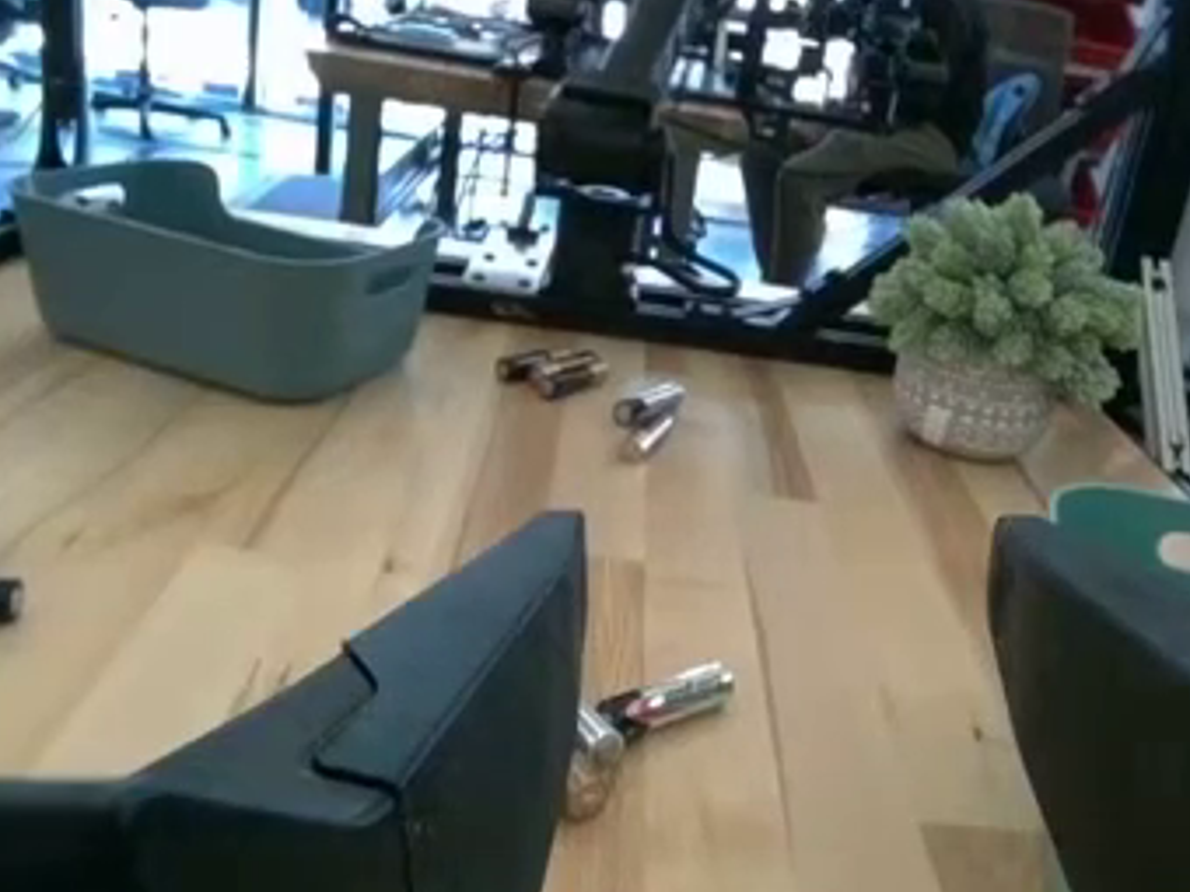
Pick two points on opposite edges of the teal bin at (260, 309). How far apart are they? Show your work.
Actual size ≈ 17.8 cm
Edge pixels: (20, 225), (415, 330)
Size in pixels = sqrt((415 - 20)^2 + (330 - 225)^2) = 409 px
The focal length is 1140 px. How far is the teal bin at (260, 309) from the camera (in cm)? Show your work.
Depth = focal length * actual size / size in pixels = 1140 * 17.8 / 409 = 49.6 cm
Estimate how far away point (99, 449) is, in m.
0.436
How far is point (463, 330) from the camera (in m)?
0.612
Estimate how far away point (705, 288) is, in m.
0.729
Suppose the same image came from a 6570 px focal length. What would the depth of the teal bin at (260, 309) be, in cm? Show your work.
Depth = focal length * actual size / size in pixels = 6570 * 17.8 / 409 = 285.9 cm
